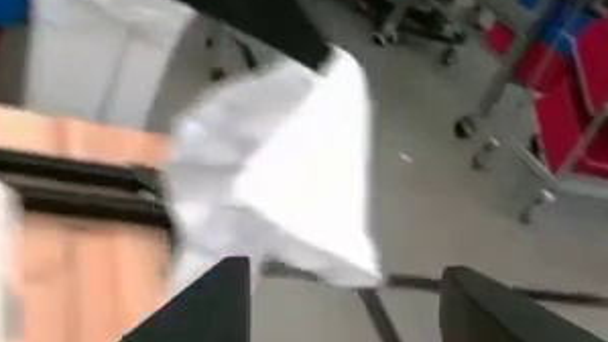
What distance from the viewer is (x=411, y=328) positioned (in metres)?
2.125

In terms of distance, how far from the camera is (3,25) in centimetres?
199.5

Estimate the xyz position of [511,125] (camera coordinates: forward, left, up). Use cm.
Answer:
(360.3, -112.1, 24.7)

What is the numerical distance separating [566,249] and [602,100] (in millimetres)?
688

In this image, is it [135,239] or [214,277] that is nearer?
[214,277]

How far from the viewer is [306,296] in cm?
205.8

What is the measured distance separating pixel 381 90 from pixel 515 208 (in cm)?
104.7

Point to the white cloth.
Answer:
(275,174)

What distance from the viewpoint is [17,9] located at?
1.961 metres

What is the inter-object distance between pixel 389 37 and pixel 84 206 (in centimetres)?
416.1

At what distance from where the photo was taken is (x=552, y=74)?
3.258 m

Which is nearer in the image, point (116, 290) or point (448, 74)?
point (116, 290)

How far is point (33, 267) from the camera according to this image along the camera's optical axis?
1.834 ft

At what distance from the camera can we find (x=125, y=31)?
73.36 inches

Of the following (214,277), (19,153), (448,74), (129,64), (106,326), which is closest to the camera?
(214,277)

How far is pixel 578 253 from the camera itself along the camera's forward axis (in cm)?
304.8

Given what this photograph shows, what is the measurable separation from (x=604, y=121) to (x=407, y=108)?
106.9 centimetres

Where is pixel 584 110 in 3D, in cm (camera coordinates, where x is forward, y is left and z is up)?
(299.4, -126.0, 26.9)
